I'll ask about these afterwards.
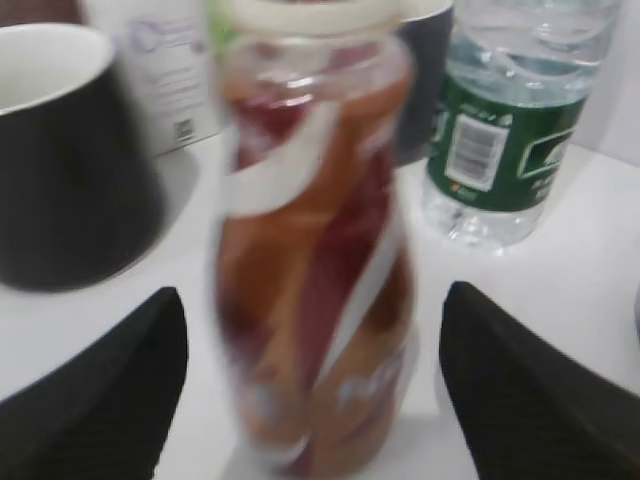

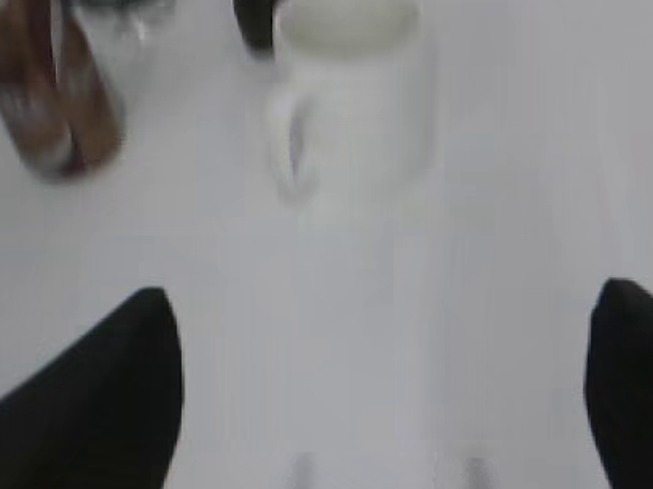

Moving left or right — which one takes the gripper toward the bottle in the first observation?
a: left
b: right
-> b
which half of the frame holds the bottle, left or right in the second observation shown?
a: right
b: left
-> b
